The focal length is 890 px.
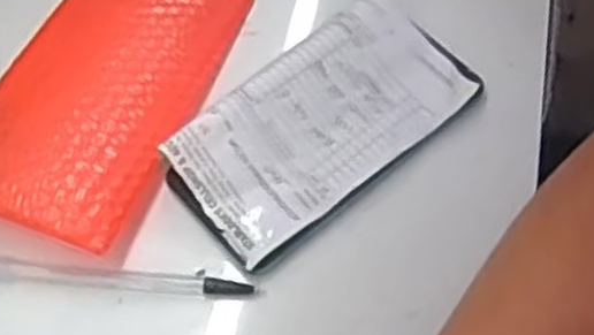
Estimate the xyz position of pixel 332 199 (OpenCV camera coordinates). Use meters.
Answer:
(0.017, 0.015, 0.427)

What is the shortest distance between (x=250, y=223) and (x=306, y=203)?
0.094 ft

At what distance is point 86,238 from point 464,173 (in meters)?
0.18

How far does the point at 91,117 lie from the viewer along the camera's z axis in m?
0.44

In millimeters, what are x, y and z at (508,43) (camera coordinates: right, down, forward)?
(117, -69, 484)

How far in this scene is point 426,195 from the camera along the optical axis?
43.0 cm

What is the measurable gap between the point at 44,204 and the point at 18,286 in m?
0.04

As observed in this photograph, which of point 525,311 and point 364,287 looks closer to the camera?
point 525,311

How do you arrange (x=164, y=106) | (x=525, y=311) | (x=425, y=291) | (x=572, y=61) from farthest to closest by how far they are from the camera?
(x=572, y=61), (x=164, y=106), (x=425, y=291), (x=525, y=311)

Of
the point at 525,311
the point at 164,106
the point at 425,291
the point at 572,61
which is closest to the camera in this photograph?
the point at 525,311

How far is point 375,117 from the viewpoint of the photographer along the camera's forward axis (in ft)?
1.48

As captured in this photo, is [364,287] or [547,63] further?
[547,63]

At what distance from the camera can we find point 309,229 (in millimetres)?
422

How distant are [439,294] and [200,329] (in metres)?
0.11

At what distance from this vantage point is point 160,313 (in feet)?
1.36

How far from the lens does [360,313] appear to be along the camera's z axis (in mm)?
407

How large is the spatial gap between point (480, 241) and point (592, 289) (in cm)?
10.5

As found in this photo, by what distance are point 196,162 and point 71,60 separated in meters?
0.09

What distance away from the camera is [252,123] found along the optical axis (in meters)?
0.44

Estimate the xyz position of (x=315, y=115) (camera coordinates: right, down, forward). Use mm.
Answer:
(10, -26, 449)

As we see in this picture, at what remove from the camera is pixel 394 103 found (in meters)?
0.46

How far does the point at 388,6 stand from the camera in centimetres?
47.5
